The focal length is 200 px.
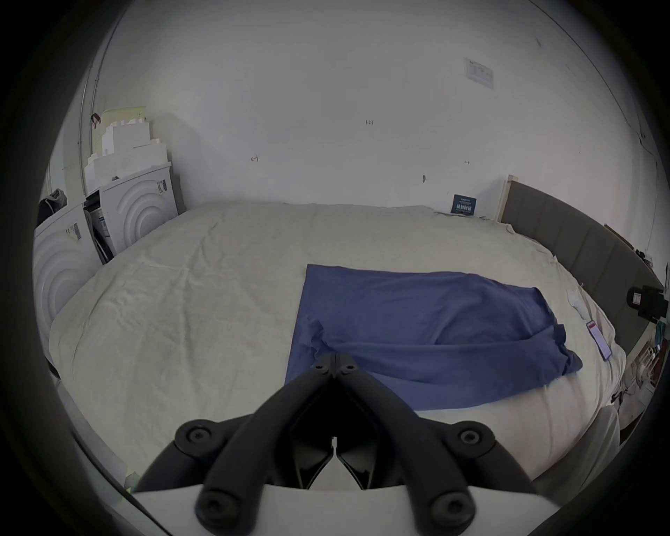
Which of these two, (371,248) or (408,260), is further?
(371,248)

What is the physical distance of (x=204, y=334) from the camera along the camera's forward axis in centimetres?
29.9

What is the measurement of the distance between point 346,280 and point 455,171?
1.032 m

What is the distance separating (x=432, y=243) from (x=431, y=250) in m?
0.059

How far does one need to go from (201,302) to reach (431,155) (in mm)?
1220

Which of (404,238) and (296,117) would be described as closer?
(404,238)

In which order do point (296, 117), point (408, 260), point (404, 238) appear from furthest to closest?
point (296, 117)
point (404, 238)
point (408, 260)

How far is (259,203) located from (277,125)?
1.509 ft

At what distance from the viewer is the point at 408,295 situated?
41.0cm

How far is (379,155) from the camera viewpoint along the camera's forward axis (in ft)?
3.087

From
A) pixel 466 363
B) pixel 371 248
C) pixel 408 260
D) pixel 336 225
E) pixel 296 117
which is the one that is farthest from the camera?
pixel 296 117

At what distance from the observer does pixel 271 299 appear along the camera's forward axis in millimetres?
387

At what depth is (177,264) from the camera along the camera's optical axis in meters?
0.471

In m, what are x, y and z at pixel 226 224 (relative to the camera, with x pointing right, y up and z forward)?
(-0.457, 0.187, 0.739)

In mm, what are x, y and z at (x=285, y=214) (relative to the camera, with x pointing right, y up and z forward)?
(-219, 237, 833)

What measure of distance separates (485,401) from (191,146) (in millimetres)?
1696

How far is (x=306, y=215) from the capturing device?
833mm

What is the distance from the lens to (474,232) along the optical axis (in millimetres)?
750

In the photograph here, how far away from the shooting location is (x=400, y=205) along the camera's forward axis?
3.559ft

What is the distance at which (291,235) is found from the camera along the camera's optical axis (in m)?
0.640

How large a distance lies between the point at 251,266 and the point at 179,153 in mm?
1228

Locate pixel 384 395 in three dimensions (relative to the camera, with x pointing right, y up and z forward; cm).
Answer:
(2.0, -5.1, 6.7)

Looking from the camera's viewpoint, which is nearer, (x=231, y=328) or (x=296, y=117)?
(x=231, y=328)
